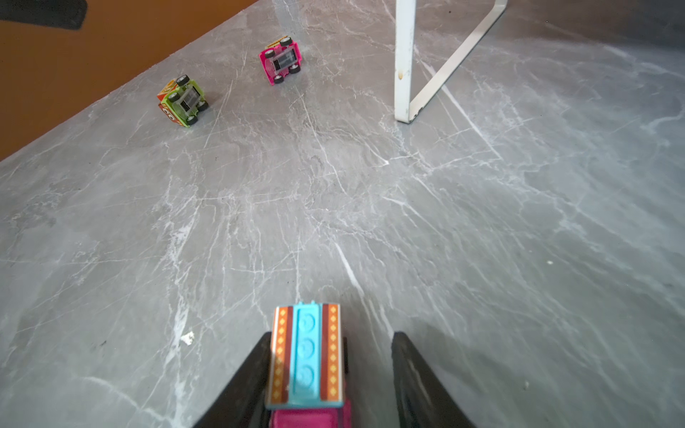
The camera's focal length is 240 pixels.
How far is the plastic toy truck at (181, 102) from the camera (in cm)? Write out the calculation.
Real span ~ 4.6 cm
Endpoints: (168, 116), (198, 86)
Span in the image = sqrt((198 - 168)**2 + (116 - 86)**2) = 42 px
Depth = focal length * real span / span in the image = 240 * 4.6 / 42 = 26.3 cm
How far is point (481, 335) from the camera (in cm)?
10.2
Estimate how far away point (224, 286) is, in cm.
13.9
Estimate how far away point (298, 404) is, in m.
0.073
